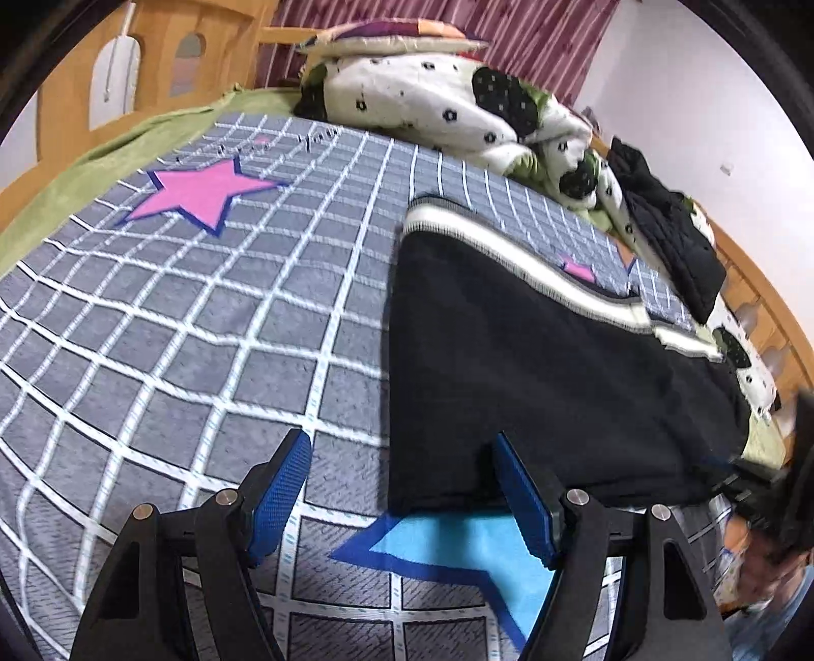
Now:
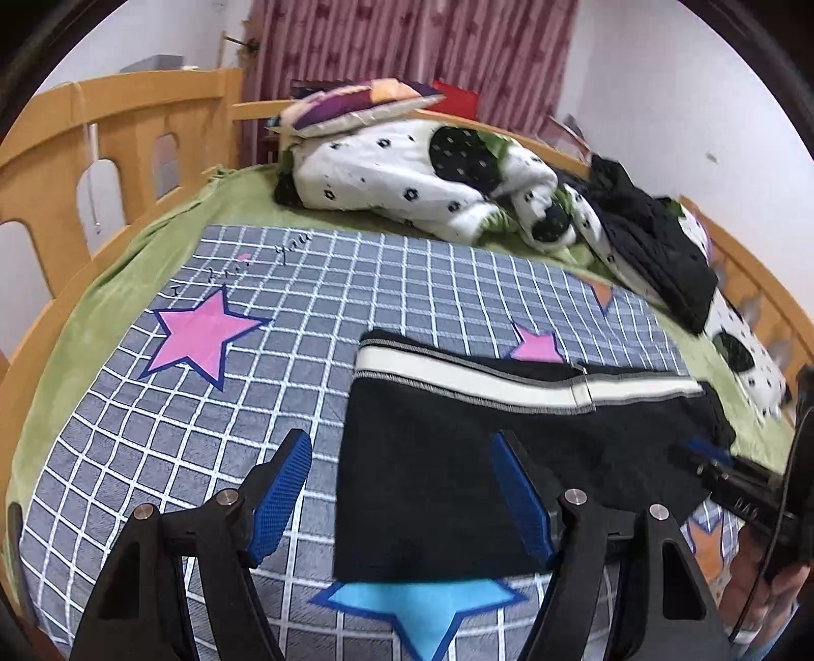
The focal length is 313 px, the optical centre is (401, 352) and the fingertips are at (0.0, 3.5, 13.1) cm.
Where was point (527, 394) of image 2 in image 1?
[592, 301]
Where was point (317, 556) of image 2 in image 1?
[351, 468]
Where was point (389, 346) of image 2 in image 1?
[449, 207]
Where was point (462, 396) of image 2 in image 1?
[531, 281]
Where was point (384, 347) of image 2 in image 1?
[443, 207]
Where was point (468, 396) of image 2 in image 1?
[538, 284]
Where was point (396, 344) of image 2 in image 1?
[457, 208]
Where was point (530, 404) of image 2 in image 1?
[597, 311]
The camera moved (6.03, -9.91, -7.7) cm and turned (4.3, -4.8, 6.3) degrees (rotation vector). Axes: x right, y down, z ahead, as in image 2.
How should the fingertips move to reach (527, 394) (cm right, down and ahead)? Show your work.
In image 1: (592, 301)
Lens distortion: too large to triangulate
Depth by eye ≈ 32.6 cm
Right of the camera ≈ 13.9 cm
Down from the camera ≈ 4.7 cm
From the fingertips = (right, down, depth) - fingertips = (13.9, 4.7, 32.6) - (0.0, 3.5, 13.1) = (13.9, 1.2, 19.5) cm
Would the fingertips close on that exact spot? no
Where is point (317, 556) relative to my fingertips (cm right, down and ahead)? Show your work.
In image 1: (351, 468)
Lens distortion: too large to triangulate
Depth by eye ≈ 19.9 cm
Right of the camera ≈ -6.6 cm
Down from the camera ≈ 15.8 cm
From the fingertips = (right, down, depth) - fingertips = (-6.6, 15.8, 19.9) - (0.0, 3.5, 13.1) = (-6.6, 12.3, 6.8) cm
Would the fingertips close on that exact spot? no
